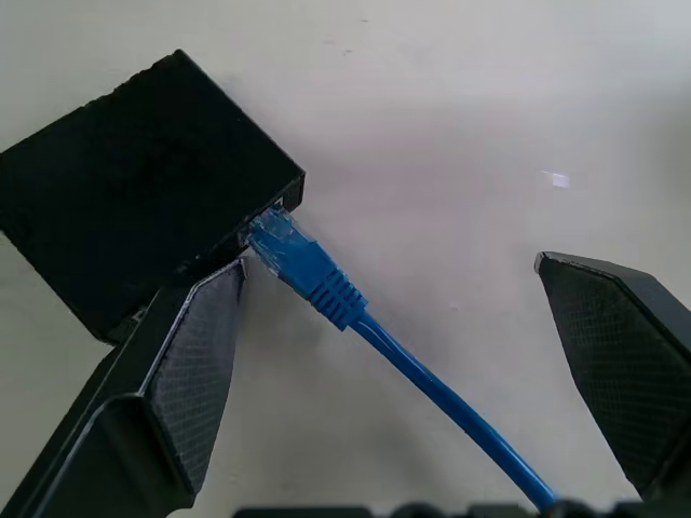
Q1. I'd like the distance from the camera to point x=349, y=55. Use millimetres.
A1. It's 146 mm away.

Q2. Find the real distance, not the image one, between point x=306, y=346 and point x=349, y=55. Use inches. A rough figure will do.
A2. Straight line: 4 in.

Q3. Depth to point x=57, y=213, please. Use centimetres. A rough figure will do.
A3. About 10 cm.

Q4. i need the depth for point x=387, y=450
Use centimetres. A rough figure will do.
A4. 10 cm or so.

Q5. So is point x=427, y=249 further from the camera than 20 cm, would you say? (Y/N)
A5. N

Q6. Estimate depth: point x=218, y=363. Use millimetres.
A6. I'd say 81 mm.

